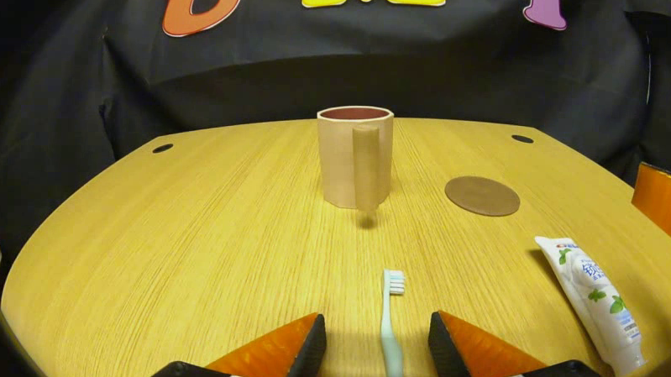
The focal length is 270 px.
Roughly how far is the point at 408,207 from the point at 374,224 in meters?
0.046

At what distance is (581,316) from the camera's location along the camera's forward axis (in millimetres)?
111

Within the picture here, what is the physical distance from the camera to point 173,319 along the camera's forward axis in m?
0.154

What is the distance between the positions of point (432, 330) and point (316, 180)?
25.0cm

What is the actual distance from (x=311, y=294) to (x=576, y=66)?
81.9cm

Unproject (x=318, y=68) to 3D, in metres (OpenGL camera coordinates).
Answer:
(-0.049, 0.316, -0.568)

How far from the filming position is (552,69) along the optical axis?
1.496 feet

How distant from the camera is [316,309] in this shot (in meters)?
0.166

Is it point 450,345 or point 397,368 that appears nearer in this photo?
point 450,345

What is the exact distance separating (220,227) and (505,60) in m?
0.710

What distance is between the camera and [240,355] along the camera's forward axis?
0.091 metres

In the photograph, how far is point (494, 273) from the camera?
0.176 m

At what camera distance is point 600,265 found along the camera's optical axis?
152 mm

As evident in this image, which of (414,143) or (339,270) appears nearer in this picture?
(339,270)

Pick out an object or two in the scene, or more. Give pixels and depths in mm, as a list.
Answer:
- round brown coaster (481,196): 277 mm
- white toothpaste tube (594,301): 104 mm
- slim light-green toothbrush (395,374): 113 mm
- pale wooden bench (198,238): 243 mm
- beige ceramic cup (355,155): 218 mm

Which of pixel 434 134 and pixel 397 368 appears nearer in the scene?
pixel 397 368

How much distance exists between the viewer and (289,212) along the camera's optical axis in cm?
27.5

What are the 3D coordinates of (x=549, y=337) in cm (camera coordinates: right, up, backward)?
(14.3, -11.3, -11.1)
